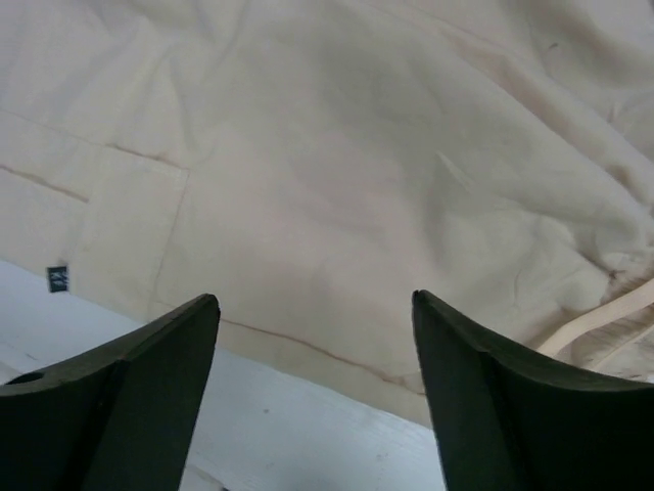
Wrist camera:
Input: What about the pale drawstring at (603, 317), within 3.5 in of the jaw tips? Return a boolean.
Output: false
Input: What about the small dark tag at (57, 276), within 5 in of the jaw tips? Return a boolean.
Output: false
